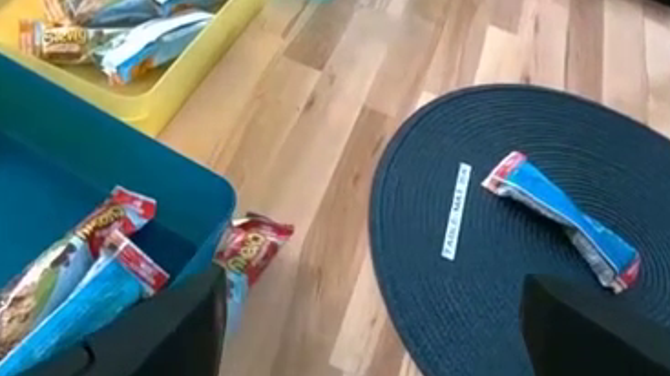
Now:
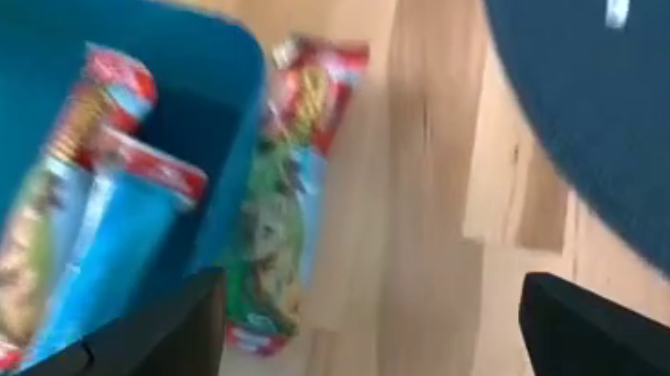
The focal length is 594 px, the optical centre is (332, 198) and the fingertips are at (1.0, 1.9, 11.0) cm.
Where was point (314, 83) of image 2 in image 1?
[255, 237]
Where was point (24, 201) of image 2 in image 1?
[45, 257]
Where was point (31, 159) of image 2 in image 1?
[59, 236]
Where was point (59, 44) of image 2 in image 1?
[95, 183]
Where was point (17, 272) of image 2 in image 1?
[22, 299]
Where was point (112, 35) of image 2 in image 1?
[141, 175]
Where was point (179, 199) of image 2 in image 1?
[145, 288]
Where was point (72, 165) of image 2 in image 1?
[85, 244]
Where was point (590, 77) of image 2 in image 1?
[427, 286]
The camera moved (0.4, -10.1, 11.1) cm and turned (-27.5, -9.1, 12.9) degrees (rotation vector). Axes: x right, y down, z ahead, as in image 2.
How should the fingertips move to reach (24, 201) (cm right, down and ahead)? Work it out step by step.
Match in image 1: (45, 257)
Lens distortion: small
Without the rotation = (45, 257) rotated by (27.5, 9.1, -12.9) degrees = (132, 22)
Shift in y = 22 − 201 = -179 px
Pixels from centre = 22 − 198 = -176 px
Depth = (focal length × move down − pixels from centre × move ahead) ÷ shift = (594 × (-10.1) − (-176) × 11.1) ÷ (-179) = (-5999.4 − (-1953.6)) ÷ (-179) = -4045.8 ÷ (-179) = 22.6 cm
Right of the camera = (x − centre x) × depth ÷ focal length = (24 − 332) × 22.6 ÷ 594 = -11.7 cm
Down from the camera = (y − centre y) × depth ÷ focal length = (201 − 198) × 22.6 ÷ 594 = 0.1 cm
Offset = (right, down, depth) − fingertips = (-11.7, 0.1, 22.6) − (1.0, 1.9, 11.0) = (-12.7, -1.8, 11.6) cm
Would closing now pinch that exact spot? no
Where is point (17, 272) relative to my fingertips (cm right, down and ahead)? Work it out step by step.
Match in image 1: (22, 299)
Lens distortion: small
Without the rotation = (22, 299) rotated by (27.5, 9.1, -12.9) degrees = (129, 66)
Shift in y = 66 − 272 = -206 px
Pixels from centre = 66 − 198 = -132 px
Depth = (focal length × move down − pixels from centre × move ahead) ÷ shift = (594 × (-10.1) − (-132) × 11.1) ÷ (-206) = (-5999.4 − (-1465.2)) ÷ (-206) = -4534.2 ÷ (-206) = 22.0 cm
Right of the camera = (x − centre x) × depth ÷ focal length = (17 − 332) × 22.0 ÷ 594 = -11.7 cm
Down from the camera = (y − centre y) × depth ÷ focal length = (272 − 198) × 22.0 ÷ 594 = 2.7 cm
Offset = (right, down, depth) − fingertips = (-11.7, 2.7, 22.0) − (1.0, 1.9, 11.0) = (-12.7, 0.8, 11.0) cm
Would closing now pinch that exact spot? no
